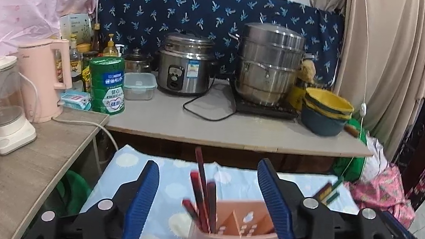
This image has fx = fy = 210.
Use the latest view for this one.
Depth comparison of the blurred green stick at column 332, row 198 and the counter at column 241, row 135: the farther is the counter.
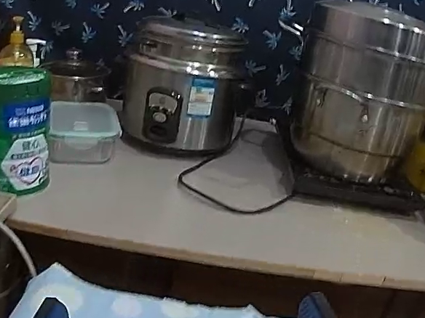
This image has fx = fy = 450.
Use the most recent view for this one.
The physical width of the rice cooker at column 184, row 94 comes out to 231 mm.
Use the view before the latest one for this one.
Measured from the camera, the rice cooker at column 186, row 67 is 854 mm away.
